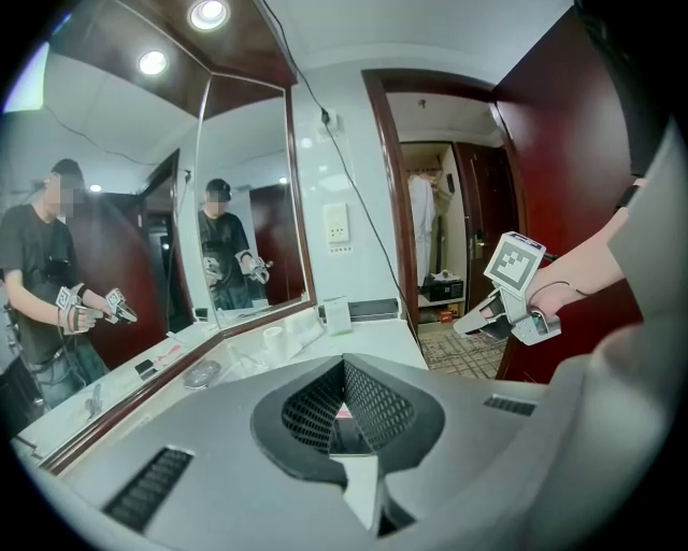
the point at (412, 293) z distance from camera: 61.6 cm
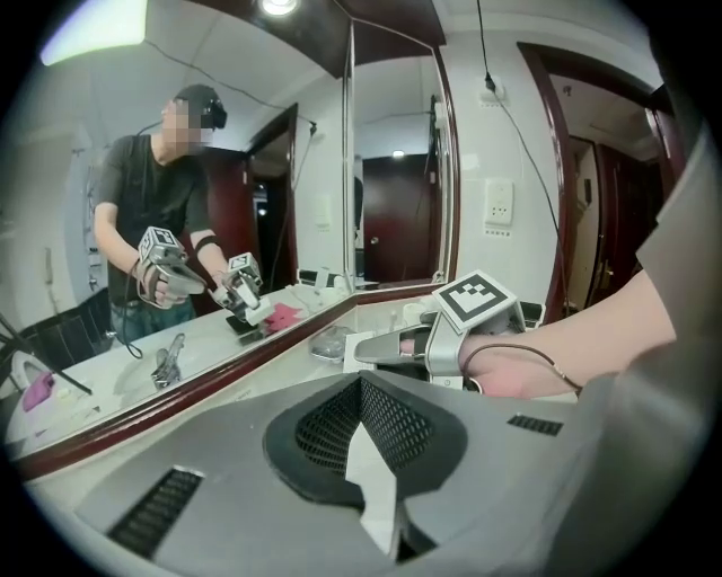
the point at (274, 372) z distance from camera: 26.1 cm
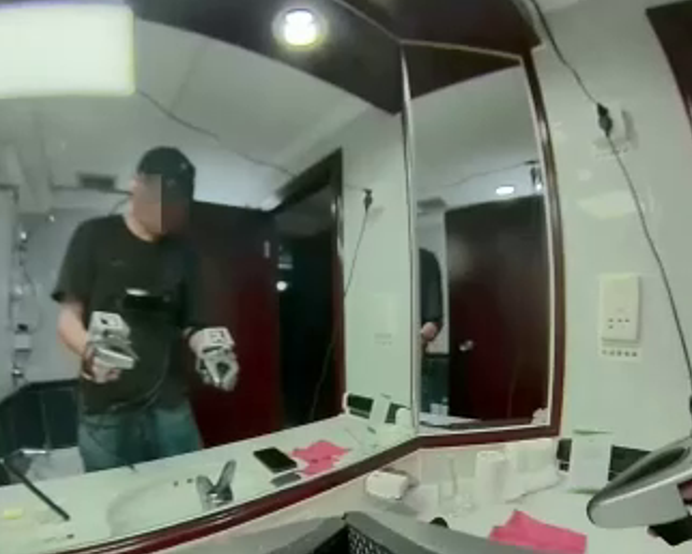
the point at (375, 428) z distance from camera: 105.2 cm
